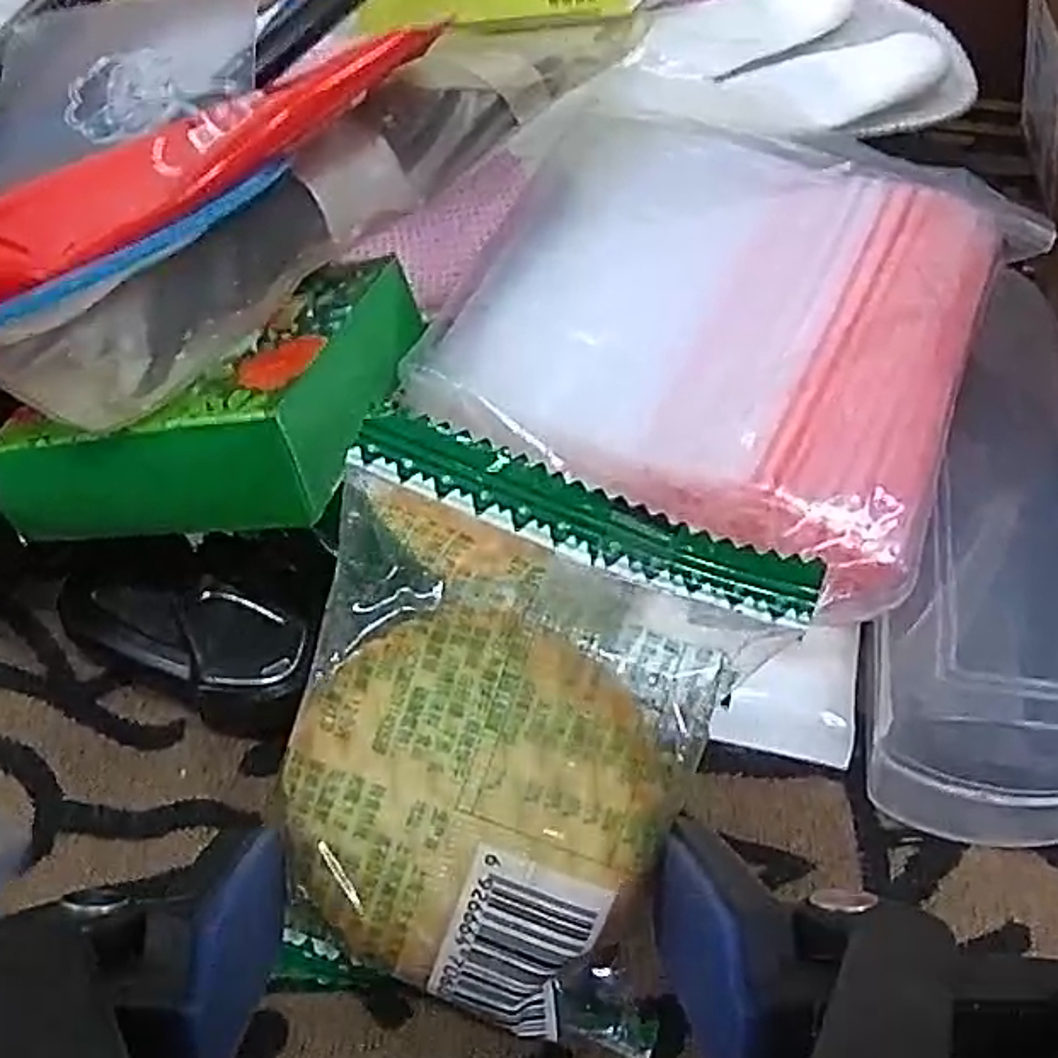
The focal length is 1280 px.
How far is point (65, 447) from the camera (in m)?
0.199
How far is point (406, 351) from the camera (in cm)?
22.4
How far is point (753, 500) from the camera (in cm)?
19.8
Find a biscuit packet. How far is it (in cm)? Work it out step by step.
Position in the image: (530, 655)
Endpoints: (415, 985), (597, 493)
Apparent size = √((597 − 415)² + (985 − 493)²) = 525 px
Actual size ≈ 6.1 cm
Depth = focal length × actual size ÷ apparent size = 1280 × 6.1 ÷ 525 = 14.9 cm
